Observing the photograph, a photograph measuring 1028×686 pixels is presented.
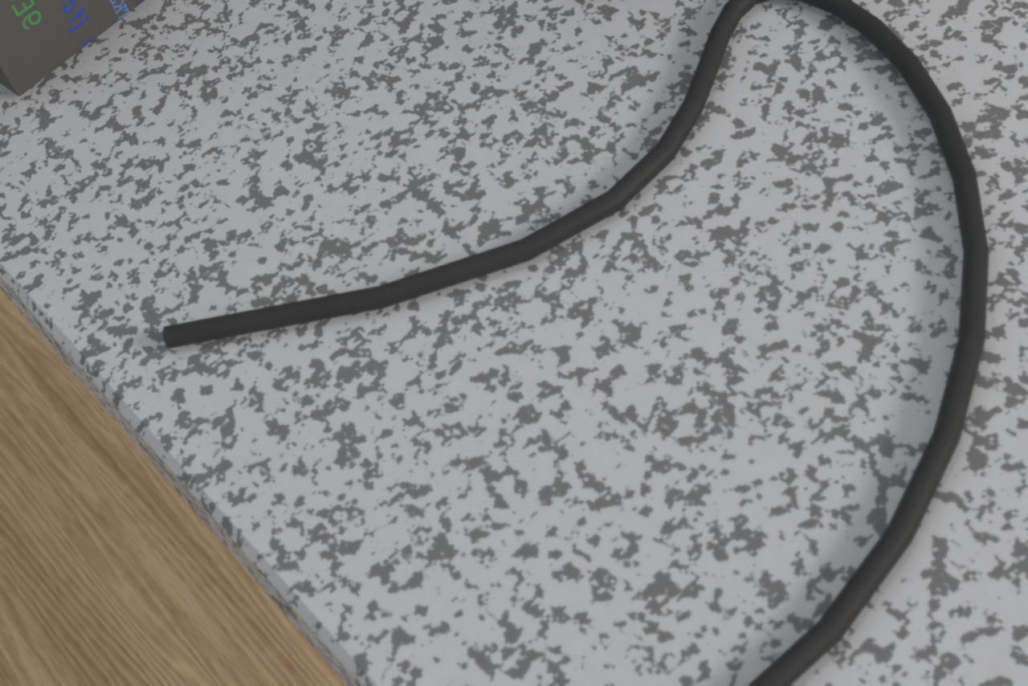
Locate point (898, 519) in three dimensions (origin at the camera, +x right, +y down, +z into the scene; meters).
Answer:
(0.070, 0.032, 0.306)

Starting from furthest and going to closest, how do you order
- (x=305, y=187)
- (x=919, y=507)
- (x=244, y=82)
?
(x=244, y=82) > (x=305, y=187) > (x=919, y=507)

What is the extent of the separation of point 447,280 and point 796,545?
3.93 inches

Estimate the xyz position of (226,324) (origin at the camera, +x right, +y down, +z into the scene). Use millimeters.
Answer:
(-63, -4, 370)

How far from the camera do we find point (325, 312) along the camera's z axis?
368mm

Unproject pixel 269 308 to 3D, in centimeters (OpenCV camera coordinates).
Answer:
(-5.4, -0.8, 37.0)

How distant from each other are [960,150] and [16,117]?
23.9cm

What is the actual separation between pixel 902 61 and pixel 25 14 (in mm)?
220

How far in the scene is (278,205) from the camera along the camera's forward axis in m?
0.397

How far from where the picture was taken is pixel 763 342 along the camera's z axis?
1.125 ft

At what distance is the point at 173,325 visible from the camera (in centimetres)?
37.3

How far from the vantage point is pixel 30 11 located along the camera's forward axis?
43.1cm

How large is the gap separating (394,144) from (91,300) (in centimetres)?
8.0

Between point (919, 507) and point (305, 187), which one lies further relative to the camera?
point (305, 187)

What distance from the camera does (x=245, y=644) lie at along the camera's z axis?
4.079ft

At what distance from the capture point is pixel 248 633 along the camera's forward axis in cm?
124.9

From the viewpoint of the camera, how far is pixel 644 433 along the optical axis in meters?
0.335

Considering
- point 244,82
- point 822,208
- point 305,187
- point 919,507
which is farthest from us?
point 244,82

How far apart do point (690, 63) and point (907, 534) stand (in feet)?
0.460

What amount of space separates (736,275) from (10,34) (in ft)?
0.662

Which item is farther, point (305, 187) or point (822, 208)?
point (305, 187)

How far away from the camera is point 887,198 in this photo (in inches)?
14.15
